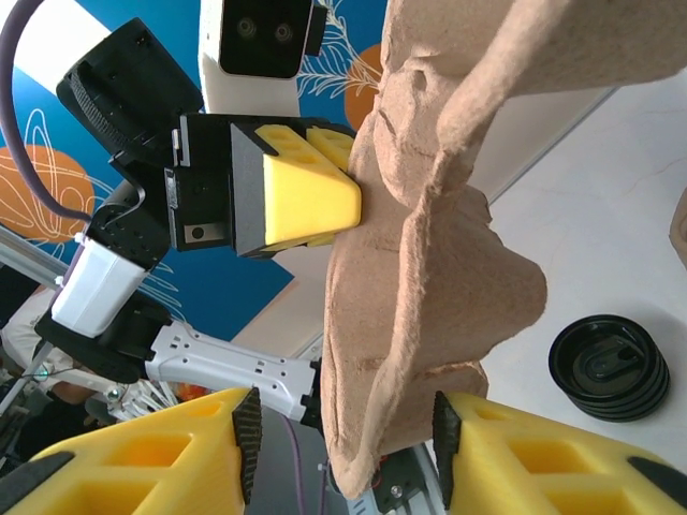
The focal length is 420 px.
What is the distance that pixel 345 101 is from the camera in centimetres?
67.3

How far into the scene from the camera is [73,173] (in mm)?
658

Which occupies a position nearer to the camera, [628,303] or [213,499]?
[213,499]

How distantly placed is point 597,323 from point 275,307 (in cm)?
56.9

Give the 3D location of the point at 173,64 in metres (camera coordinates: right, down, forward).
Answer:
(-0.100, -0.114, 0.248)

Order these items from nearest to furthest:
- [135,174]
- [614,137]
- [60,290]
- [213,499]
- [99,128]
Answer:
[213,499] → [99,128] → [135,174] → [60,290] → [614,137]

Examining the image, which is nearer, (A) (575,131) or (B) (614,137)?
(B) (614,137)

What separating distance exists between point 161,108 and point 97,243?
0.502 ft

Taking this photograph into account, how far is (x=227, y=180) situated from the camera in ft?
0.662

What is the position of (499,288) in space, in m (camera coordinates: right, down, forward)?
(0.036, 0.007, 0.097)

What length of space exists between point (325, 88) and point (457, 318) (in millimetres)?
636

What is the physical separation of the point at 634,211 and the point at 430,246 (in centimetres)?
55.4

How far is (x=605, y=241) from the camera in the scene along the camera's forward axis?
515 millimetres

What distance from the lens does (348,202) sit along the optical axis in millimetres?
146

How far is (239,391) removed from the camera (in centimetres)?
8.5

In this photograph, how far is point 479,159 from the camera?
771mm

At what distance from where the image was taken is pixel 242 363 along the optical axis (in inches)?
19.56
